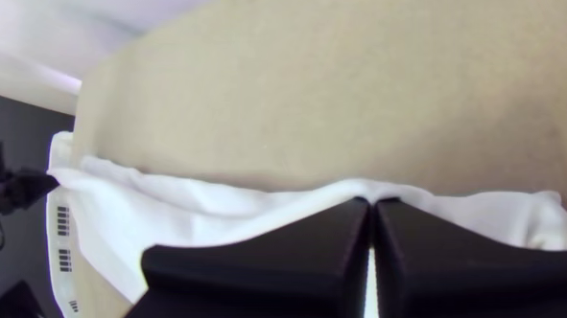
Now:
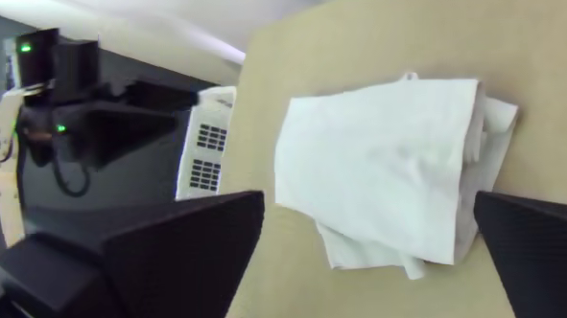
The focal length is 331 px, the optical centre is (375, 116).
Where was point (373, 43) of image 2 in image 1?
[149, 99]
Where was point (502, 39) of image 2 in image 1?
[251, 100]
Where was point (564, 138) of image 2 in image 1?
hidden
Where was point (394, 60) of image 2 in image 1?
[162, 122]
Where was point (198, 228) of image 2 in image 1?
on the gripper
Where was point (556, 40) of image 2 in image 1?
[312, 102]
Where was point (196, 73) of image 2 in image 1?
[56, 107]
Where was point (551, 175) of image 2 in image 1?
hidden
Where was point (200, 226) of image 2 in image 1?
on the gripper
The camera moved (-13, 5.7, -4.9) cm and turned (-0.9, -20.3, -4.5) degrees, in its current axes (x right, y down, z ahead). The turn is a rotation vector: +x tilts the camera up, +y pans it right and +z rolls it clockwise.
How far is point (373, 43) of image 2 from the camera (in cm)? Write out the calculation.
In image 1: (149, 99)
Lens distortion: too large to triangulate
Estimated depth ≈ 43.6 cm
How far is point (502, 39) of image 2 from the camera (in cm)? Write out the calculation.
In image 1: (251, 100)
Lens distortion: too large to triangulate
Estimated depth ≈ 30.6 cm
